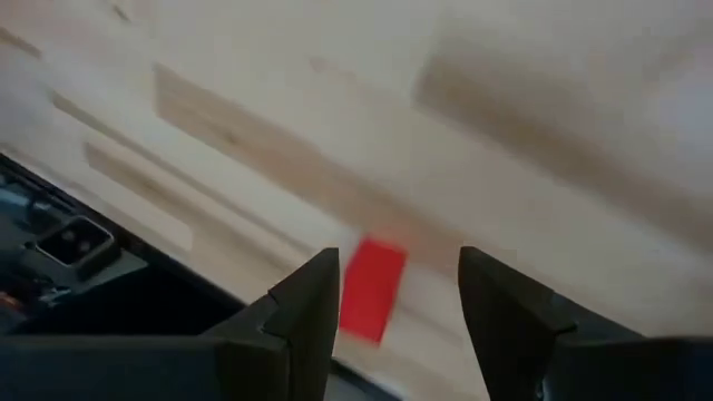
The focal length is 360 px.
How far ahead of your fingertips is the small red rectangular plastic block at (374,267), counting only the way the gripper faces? 0.09 m
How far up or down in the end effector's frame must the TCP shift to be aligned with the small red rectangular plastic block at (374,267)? 0.05 m down
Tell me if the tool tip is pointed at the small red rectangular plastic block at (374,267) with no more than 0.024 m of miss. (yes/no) No
